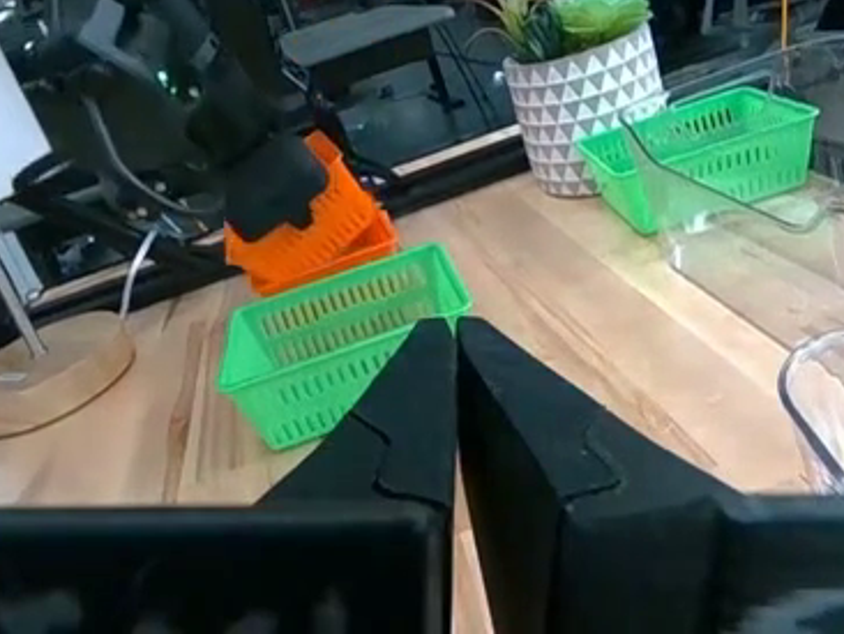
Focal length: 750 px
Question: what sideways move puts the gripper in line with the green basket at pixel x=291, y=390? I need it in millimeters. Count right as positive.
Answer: -66

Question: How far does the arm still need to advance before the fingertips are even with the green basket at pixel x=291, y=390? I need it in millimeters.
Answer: 266

